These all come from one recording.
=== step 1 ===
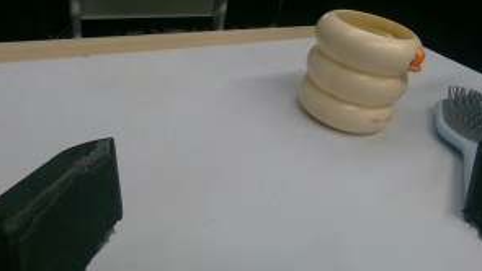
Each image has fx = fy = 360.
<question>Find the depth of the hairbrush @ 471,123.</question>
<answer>378 mm</answer>
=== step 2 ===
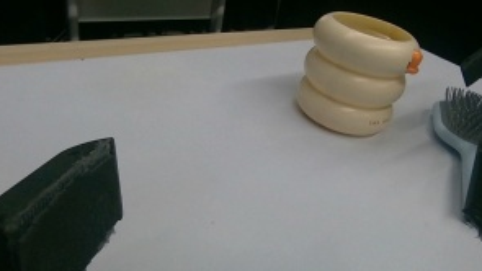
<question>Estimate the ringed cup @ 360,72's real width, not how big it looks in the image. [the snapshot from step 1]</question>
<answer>95 mm</answer>
